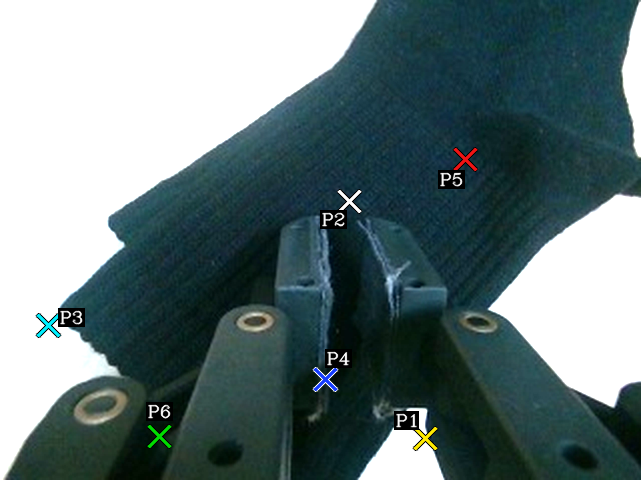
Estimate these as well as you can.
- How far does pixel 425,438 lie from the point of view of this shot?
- Along the camera's viewing axis, pixel 425,438 is 0.113 m out.
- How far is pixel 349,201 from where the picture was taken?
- The distance from the camera to pixel 349,201 comes out to 0.107 m.
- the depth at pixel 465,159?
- The image puts pixel 465,159 at a depth of 0.121 m.
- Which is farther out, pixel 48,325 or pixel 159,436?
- Comparing pixel 159,436 and pixel 48,325, the more distant object is pixel 48,325.
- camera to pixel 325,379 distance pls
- Relative to the camera, pixel 325,379 sits at a depth of 0.080 m.
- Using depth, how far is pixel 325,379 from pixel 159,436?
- distance from pixel 325,379 to pixel 159,436 is roughly 0.031 m
